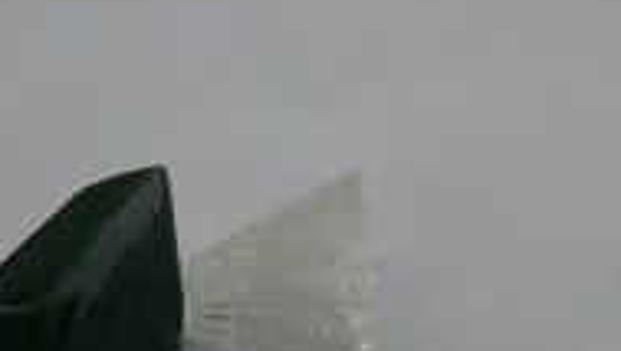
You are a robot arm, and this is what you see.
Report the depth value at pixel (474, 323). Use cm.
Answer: 22.5
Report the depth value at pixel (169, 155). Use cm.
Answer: 25.7
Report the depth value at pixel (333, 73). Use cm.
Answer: 29.1
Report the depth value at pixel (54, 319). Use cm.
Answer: 7.1
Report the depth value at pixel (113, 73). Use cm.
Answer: 27.9
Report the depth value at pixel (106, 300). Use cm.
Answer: 8.0
